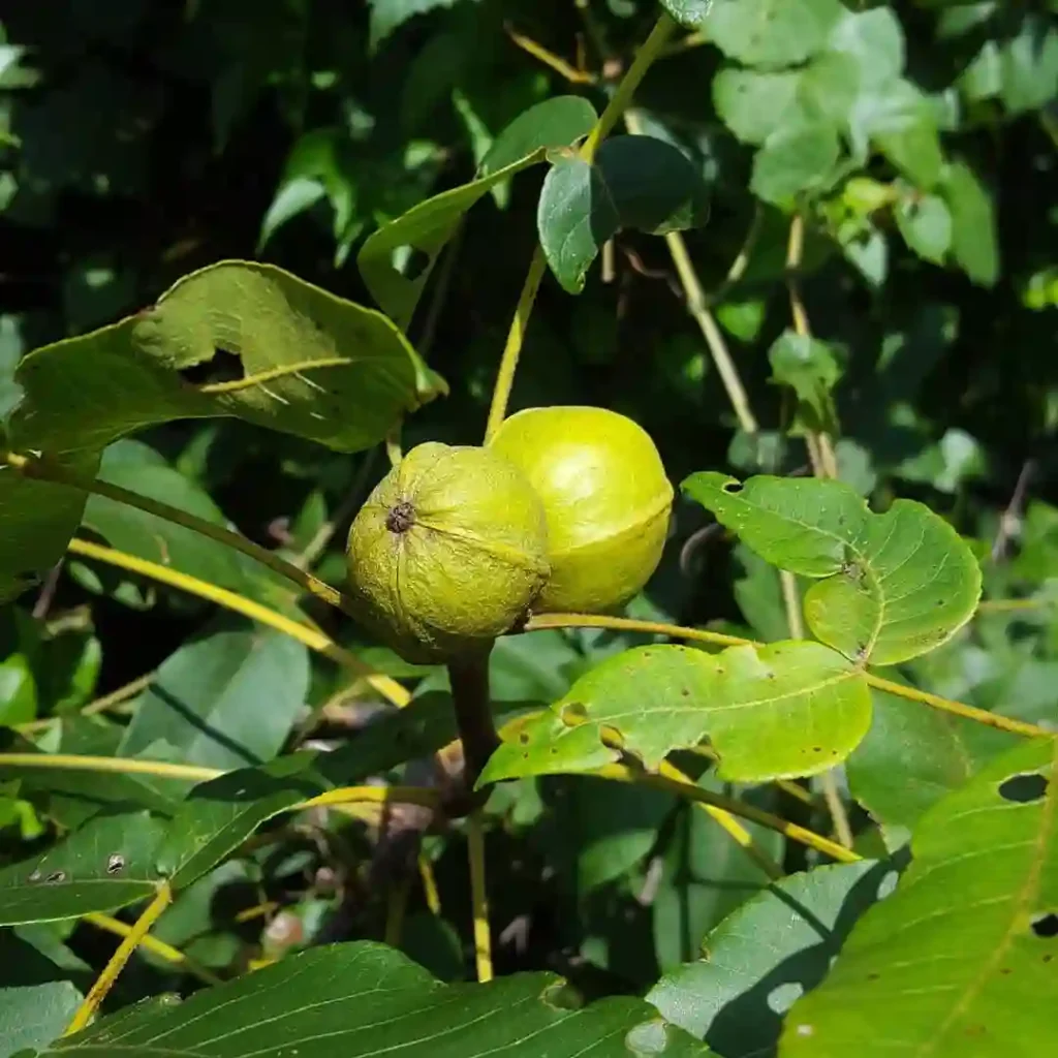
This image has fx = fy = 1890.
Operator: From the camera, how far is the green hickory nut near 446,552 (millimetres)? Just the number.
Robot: 279
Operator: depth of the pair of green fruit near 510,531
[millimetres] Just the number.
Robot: 284
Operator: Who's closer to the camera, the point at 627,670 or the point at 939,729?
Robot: point at 627,670
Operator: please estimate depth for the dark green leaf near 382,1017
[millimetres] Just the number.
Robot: 260
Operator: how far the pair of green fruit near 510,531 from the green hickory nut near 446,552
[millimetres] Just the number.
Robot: 11
